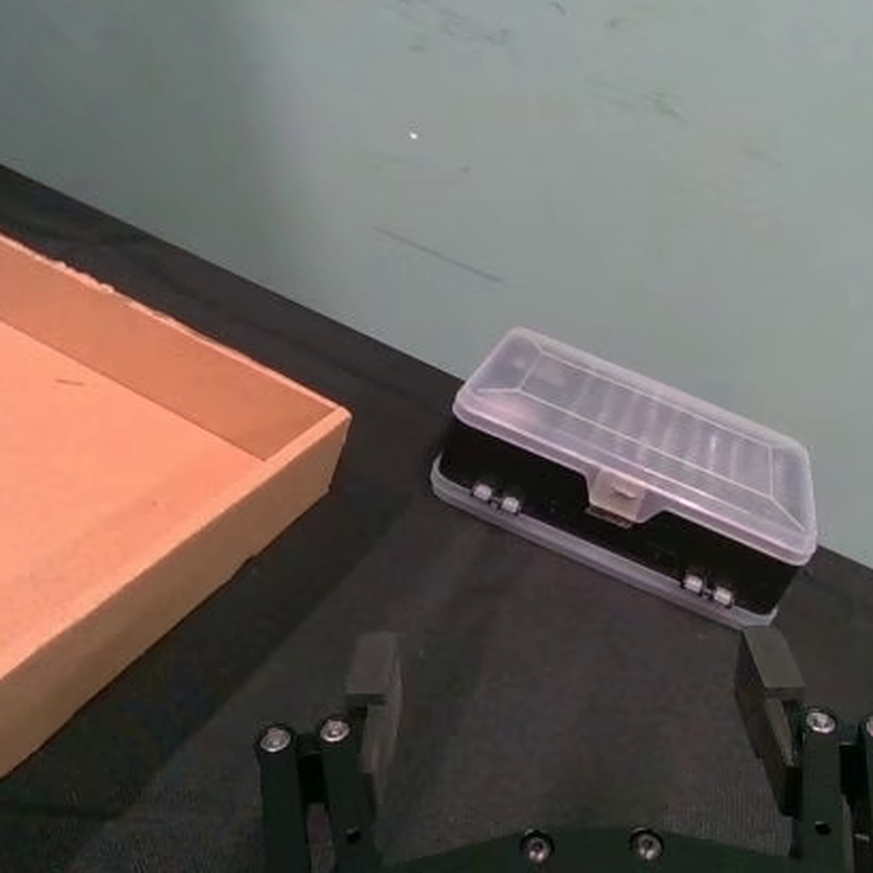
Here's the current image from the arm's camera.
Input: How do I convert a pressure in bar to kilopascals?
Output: Multiply the bar value by 100 to get kilopascals.
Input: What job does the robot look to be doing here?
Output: It looks set up to grasp an item and perhaps move it into the open container, though no grasp has started yet.
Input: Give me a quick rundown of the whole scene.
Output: An open cardboard tray sits on the left of a black surface, and a black plastic box with a clear lid sits to the right near the edge. Two dark gripper fingers reach in from the bottom, and a plain grey-green surface fills the background.
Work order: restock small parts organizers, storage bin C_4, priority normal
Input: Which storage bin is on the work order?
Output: Bin C_4
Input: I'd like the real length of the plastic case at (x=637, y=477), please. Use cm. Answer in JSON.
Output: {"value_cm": 15.0}
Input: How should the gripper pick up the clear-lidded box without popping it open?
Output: Grip it gently across the body by its narrower sides, keep it level and stay off the front latch.
